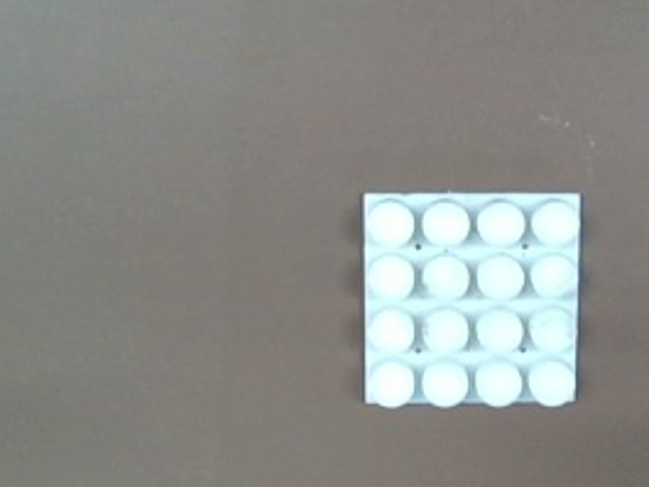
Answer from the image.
(1) Let me know the depth of the spot at [378, 375].
a) 56 centimeters
b) 112 centimeters
Solution: a)
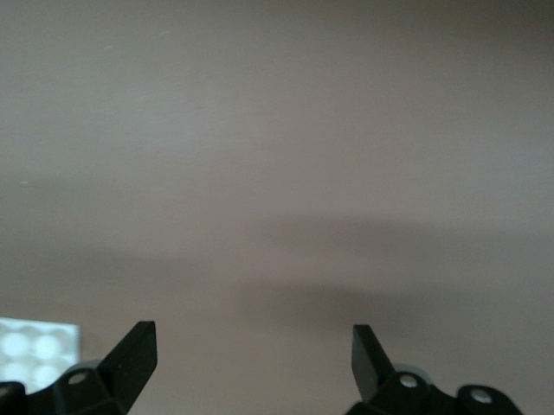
(2) Let me know the depth of the spot at [262, 98].
a) 63 centimeters
b) 31 centimeters
Solution: b)
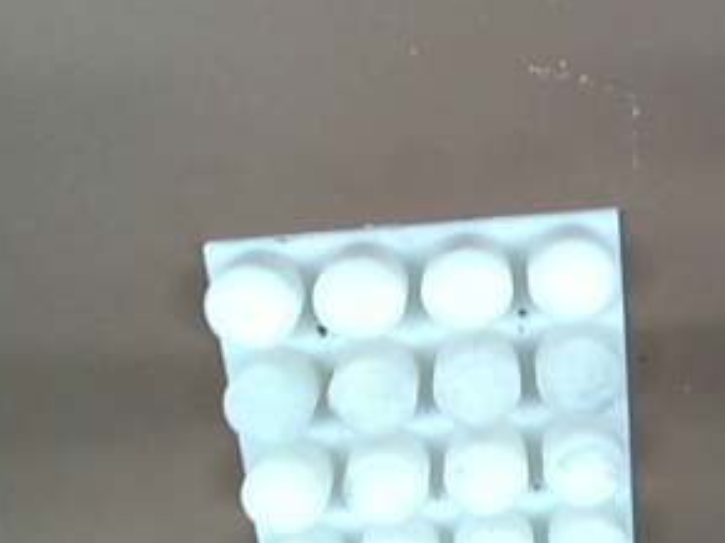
(3) Let me know the depth of the spot at [143, 524].
a) 35 centimeters
b) 19 centimeters
Solution: a)
